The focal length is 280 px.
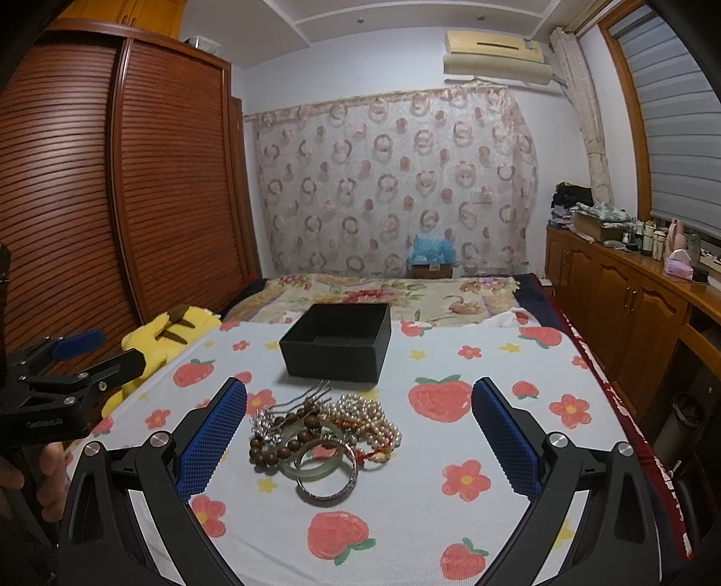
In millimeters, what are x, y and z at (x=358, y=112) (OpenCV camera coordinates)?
(-2, -1523, 1823)

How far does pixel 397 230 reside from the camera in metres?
2.153

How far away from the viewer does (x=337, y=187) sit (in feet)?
6.906

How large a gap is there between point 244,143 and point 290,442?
8.556 ft

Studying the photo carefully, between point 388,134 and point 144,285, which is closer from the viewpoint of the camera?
point 144,285

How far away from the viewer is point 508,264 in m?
1.985

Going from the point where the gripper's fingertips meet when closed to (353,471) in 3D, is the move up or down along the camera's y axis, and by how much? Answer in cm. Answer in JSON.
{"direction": "down", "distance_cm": 11.0}

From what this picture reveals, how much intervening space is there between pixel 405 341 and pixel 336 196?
1961mm

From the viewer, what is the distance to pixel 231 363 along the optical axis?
1.367 ft

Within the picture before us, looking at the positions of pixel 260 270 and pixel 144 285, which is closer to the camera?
pixel 144 285

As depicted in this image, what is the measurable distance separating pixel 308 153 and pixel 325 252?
868 mm

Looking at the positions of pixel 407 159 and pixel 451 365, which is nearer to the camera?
pixel 451 365

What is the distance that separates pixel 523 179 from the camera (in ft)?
5.624

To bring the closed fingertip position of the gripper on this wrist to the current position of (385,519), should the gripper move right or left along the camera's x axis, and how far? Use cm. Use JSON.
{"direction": "right", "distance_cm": 2.0}

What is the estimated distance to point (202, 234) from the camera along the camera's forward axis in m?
1.098

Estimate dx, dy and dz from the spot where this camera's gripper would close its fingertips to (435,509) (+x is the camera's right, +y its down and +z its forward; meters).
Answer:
(0.062, 0.131, 0.046)

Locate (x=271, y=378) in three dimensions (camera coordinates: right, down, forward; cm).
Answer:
(-12.4, 10.6, 37.0)

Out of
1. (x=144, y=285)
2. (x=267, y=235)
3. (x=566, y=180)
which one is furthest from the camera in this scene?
(x=267, y=235)

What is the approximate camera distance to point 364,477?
0.216 meters

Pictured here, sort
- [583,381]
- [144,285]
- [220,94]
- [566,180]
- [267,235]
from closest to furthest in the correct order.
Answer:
[583,381]
[144,285]
[220,94]
[566,180]
[267,235]

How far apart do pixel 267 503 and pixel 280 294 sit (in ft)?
4.141

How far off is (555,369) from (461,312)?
0.848 m

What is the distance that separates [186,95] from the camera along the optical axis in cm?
80.9

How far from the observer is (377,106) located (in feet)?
5.833

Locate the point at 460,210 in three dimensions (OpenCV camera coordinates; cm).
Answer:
(79.2, -72.8, 198.0)

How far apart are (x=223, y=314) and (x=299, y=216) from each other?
1357 mm

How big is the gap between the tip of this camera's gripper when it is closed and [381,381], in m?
0.228
